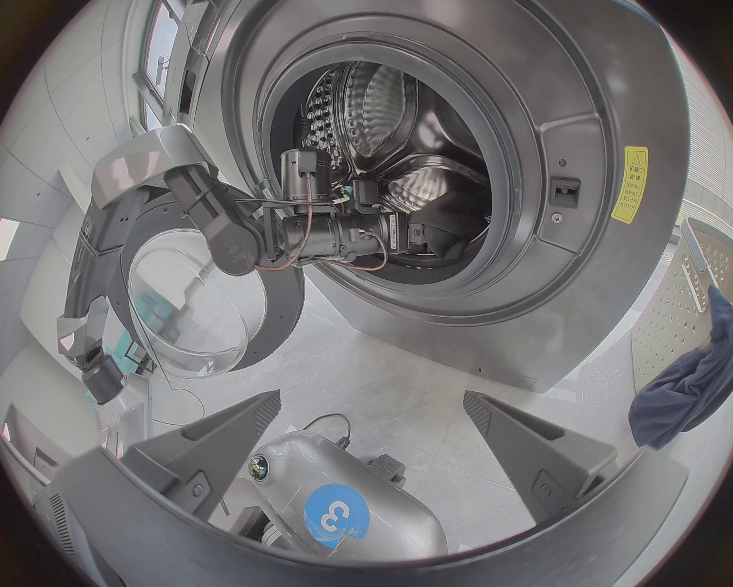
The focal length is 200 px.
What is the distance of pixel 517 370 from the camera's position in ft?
1.000

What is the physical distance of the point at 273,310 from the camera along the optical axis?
0.403m

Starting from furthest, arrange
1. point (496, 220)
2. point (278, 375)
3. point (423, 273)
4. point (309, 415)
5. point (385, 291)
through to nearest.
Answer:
point (278, 375) > point (309, 415) > point (385, 291) > point (423, 273) > point (496, 220)

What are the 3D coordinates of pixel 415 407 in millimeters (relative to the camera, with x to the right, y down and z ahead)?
(128, 295, 461)

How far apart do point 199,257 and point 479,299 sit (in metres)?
0.415

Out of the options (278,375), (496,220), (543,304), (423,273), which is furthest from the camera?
(278,375)

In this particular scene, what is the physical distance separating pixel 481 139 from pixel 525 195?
0.052 meters

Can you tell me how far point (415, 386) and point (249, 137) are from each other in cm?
62.0

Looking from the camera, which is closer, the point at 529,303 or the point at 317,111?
the point at 529,303

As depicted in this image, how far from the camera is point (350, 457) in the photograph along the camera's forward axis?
0.275 metres

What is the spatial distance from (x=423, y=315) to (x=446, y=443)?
0.323 metres

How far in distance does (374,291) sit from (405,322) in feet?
0.308

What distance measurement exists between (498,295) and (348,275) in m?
0.268

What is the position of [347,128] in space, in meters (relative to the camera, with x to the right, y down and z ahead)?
(-0.047, -0.409, 0.406)

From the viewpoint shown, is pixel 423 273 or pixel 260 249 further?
pixel 423 273

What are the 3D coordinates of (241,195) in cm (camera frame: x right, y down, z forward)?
(-20.9, -16.4, 27.9)

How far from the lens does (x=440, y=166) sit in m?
0.373

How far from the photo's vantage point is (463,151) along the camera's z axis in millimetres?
313

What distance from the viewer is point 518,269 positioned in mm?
164

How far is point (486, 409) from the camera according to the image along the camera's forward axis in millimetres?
75

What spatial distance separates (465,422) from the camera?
386mm

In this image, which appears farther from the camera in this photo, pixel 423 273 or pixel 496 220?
pixel 423 273

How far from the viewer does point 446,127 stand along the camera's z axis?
28.8 cm
